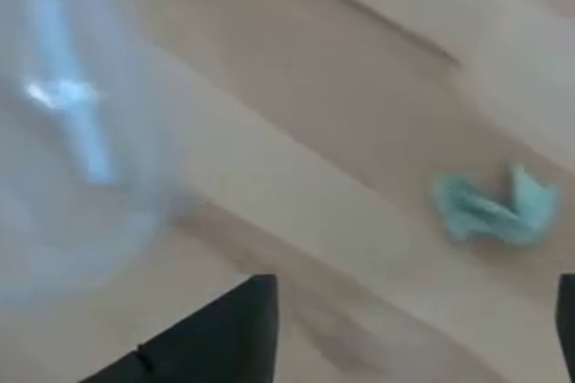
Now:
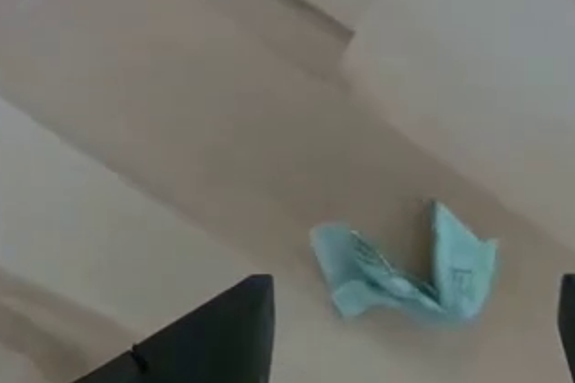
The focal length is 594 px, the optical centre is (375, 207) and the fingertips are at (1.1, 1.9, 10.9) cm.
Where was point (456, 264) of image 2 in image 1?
[528, 198]
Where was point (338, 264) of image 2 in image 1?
[449, 203]
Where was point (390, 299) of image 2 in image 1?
[485, 226]
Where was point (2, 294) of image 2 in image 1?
[236, 233]
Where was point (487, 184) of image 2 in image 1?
[547, 149]
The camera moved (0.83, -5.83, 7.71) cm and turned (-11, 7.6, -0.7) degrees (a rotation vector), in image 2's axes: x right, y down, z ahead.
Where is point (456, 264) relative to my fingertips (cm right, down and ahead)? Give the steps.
In image 1: (528, 198)
Lens distortion: small
Without the rotation = (528, 198) rotated by (11, -7.6, 0.7) degrees = (449, 85)
Shift in y = 85 - 264 = -179 px
Pixels from centre = 85 - 207 = -122 px
Depth = (focal length * move down - pixels from centre * move ahead) / shift = (594 * (-5.83) - (-122) * 7.71) / (-179) = (-3463.02 - (-940.62)) / (-179) = -2522.4 / (-179) = 14.1 cm
Right of the camera = (x - centre x) * depth / focal length = (456 - 375) * 14.1 / 594 = 1.9 cm
Down from the camera = (y - centre y) * depth / focal length = (264 - 207) * 14.1 / 594 = 1.4 cm
From the fingertips = (right, down, depth) - fingertips = (1.9, 1.4, 14.1) - (1.1, 1.9, 10.9) = (0.8, -0.5, 3.2) cm
Is that point where the fingertips would close? no
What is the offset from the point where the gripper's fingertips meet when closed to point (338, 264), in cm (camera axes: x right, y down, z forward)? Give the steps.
In image 1: (449, 203)
Lens distortion: small
Without the rotation = (449, 203) rotated by (11, -7.6, 0.7) degrees = (371, 88)
Shift in y = 88 - 264 = -176 px
Pixels from centre = 88 - 207 = -119 px
Depth = (focal length * move down - pixels from centre * move ahead) / shift = (594 * (-5.83) - (-119) * 7.71) / (-176) = (-3463.02 - (-917.49)) / (-176) = -2545.53 / (-176) = 14.5 cm
Right of the camera = (x - centre x) * depth / focal length = (338 - 375) * 14.5 / 594 = -0.9 cm
Down from the camera = (y - centre y) * depth / focal length = (264 - 207) * 14.5 / 594 = 1.4 cm
From the fingertips = (right, down, depth) - fingertips = (-0.9, 1.4, 14.5) - (1.1, 1.9, 10.9) = (-2.0, -0.5, 3.6) cm
Is that point where the fingertips would close? no
